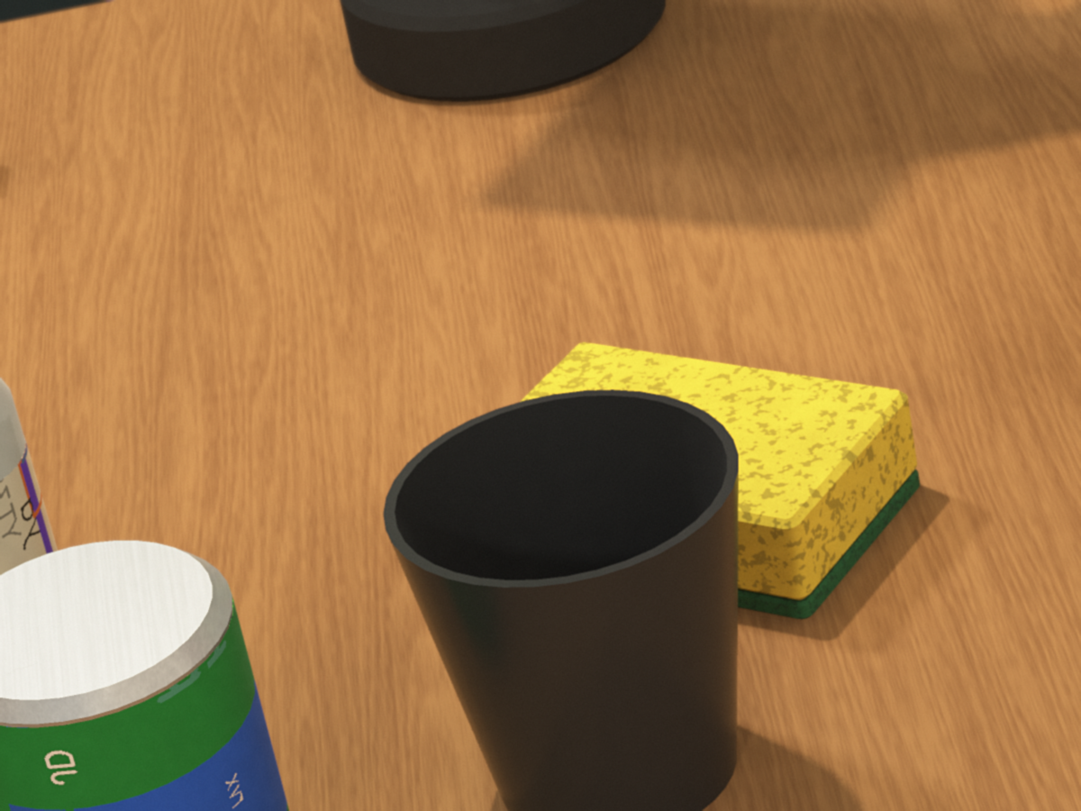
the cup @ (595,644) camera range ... 864 mm.
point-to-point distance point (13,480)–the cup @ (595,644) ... 182 mm.
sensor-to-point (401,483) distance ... 904 mm.
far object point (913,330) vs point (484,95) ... Point (484,95).
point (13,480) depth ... 950 mm.
